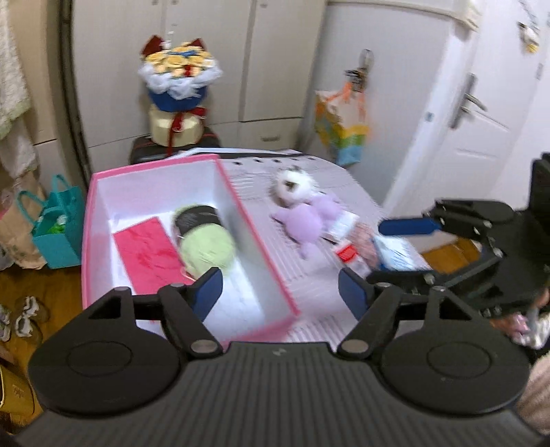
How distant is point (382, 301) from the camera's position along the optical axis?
8.7 centimetres

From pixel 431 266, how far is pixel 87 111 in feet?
6.115

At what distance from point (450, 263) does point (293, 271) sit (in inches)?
56.40

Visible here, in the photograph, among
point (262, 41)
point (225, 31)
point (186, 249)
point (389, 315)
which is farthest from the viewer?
point (262, 41)

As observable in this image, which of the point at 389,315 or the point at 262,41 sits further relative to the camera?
the point at 262,41

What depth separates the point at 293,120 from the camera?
1.253 metres

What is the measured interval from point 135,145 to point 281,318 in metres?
0.863

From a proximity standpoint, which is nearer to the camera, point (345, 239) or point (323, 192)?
point (345, 239)

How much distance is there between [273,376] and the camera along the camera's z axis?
0.156 feet

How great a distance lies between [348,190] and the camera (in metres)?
0.593

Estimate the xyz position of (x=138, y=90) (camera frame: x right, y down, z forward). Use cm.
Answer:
(-52.9, -46.2, 78.9)

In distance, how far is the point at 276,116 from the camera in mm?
1190

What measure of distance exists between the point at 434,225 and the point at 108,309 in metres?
0.241

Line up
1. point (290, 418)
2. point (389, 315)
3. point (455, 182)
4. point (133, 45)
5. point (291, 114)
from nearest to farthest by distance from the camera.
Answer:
point (290, 418) < point (389, 315) < point (133, 45) < point (455, 182) < point (291, 114)

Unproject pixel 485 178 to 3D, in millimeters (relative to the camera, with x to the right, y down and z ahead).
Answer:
(1142, -191, 1063)

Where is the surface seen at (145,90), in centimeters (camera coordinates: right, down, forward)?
(-50.4, -46.4, 80.5)

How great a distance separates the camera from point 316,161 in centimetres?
67.8

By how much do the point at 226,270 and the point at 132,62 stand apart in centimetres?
84.9

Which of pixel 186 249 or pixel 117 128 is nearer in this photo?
pixel 186 249

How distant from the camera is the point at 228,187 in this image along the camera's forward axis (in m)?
0.355

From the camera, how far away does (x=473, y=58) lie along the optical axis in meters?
0.534

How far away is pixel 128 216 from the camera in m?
0.388

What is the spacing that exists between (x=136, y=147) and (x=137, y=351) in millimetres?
955
